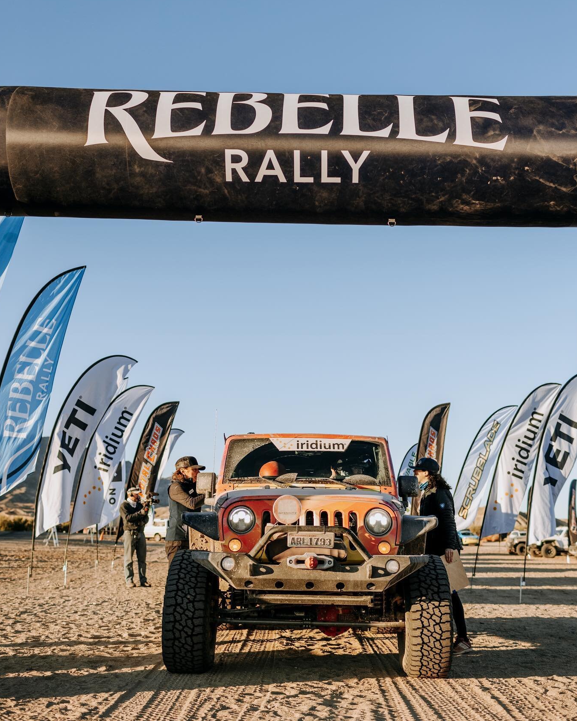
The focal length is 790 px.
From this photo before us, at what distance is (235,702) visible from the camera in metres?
5.32

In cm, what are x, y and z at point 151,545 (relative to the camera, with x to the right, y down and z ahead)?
(-738, 993, 4237)

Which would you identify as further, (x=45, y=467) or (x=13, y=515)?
(x=13, y=515)

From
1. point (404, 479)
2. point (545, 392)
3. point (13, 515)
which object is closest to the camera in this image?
point (404, 479)

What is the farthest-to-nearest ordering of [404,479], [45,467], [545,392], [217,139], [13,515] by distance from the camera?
1. [13,515]
2. [545,392]
3. [45,467]
4. [404,479]
5. [217,139]

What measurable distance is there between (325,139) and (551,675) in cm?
473

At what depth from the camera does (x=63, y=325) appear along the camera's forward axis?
1222cm

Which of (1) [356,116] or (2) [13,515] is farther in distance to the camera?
(2) [13,515]

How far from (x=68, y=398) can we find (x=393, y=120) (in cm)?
1195

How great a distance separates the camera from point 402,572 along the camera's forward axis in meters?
5.86

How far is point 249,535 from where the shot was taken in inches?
245

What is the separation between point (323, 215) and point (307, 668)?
3812 millimetres

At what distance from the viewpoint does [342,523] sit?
245 inches

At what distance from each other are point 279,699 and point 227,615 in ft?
3.24

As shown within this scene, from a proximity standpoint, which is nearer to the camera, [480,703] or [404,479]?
[480,703]

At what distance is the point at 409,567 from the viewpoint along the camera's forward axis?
591cm

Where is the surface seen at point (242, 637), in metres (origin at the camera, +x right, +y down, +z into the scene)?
(-0.50, 3.02, 8.60)

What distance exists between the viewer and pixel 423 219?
5.42m

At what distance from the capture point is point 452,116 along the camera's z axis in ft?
17.2

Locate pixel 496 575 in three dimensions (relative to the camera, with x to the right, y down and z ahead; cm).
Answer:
(565, 586, 2136)

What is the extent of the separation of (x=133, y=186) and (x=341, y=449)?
12.6ft

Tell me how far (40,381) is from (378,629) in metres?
6.92

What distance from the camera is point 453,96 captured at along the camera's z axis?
17.6 feet
